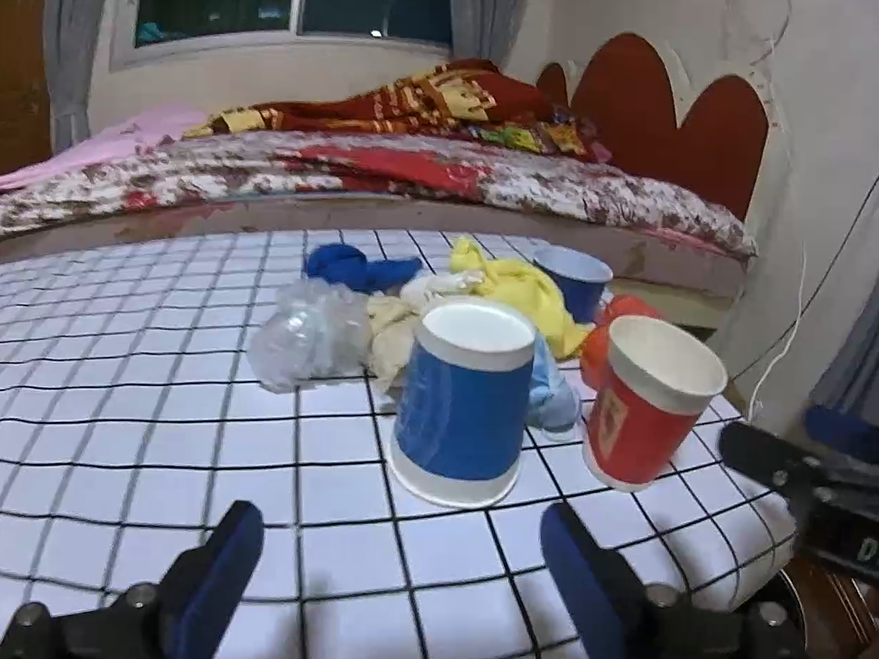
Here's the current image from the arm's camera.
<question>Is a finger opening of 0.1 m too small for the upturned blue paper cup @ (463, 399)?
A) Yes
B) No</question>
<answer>B) No</answer>
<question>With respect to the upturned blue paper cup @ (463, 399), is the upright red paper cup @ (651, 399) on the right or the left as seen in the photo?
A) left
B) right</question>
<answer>B) right</answer>
